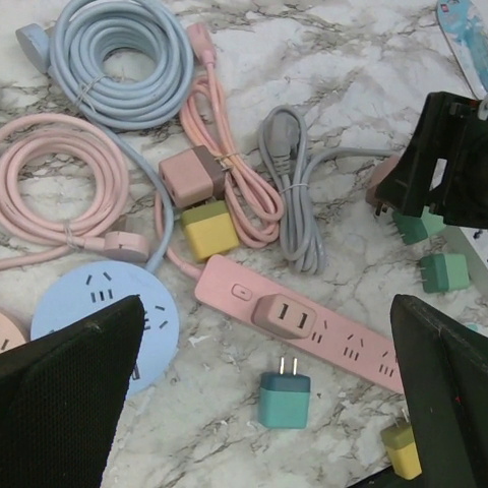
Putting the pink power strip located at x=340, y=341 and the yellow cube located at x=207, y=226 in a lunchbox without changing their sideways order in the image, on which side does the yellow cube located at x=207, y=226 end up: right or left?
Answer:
Left
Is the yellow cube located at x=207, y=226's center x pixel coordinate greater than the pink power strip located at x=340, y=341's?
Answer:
No
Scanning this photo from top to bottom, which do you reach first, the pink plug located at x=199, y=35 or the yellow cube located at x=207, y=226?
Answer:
The pink plug
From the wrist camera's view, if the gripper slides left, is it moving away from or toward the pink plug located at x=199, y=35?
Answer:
Toward
